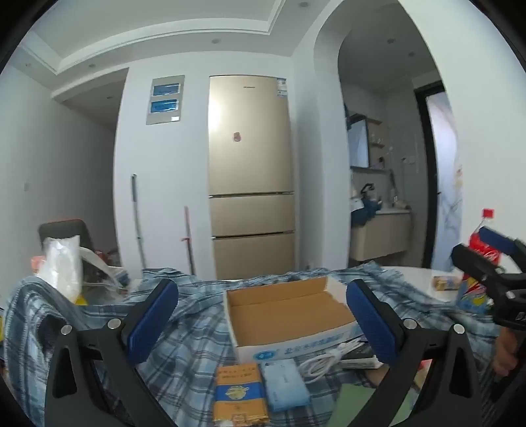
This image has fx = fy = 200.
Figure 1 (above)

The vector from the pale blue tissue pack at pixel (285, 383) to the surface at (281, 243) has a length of 1.1 m.
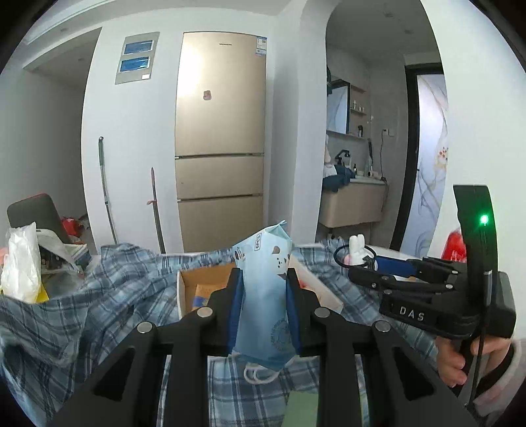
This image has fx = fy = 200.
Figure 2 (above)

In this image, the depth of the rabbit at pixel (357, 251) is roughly 0.2 m.
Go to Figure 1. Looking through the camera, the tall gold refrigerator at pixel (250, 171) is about 1.2 m away.
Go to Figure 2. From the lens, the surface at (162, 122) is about 1.3 m away.
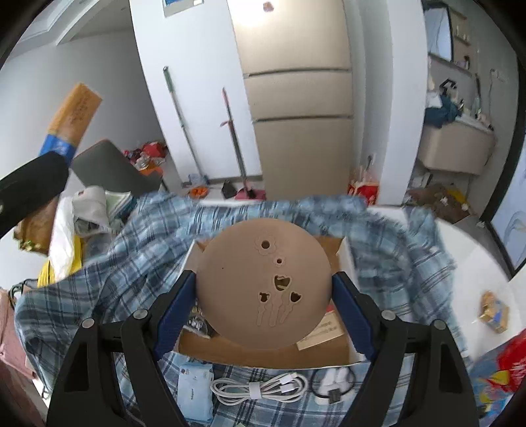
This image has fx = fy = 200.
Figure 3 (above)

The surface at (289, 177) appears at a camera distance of 1.2 m.
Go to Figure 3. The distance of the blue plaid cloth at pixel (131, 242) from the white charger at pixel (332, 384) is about 0.4 m.
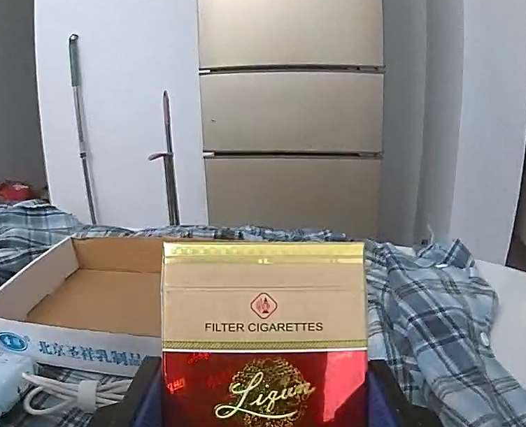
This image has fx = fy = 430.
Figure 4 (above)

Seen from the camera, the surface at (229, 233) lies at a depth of 0.5 m.
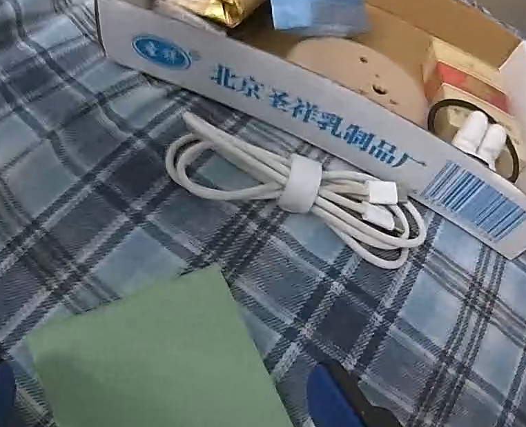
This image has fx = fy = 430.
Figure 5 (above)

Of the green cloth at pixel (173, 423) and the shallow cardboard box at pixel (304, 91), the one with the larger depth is the shallow cardboard box.
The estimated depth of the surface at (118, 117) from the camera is 0.2 m.
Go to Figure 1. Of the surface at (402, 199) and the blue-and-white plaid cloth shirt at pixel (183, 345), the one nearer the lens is the blue-and-white plaid cloth shirt at pixel (183, 345).
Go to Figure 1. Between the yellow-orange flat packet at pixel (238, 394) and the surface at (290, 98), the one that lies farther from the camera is the surface at (290, 98).
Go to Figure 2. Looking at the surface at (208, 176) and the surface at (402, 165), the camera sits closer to the surface at (208, 176).
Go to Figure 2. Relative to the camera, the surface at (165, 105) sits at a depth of 1.3 m.
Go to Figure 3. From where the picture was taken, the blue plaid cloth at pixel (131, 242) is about 0.4 m away.
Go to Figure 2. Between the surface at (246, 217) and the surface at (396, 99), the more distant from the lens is the surface at (396, 99).
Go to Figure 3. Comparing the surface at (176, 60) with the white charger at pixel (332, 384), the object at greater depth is the surface at (176, 60).
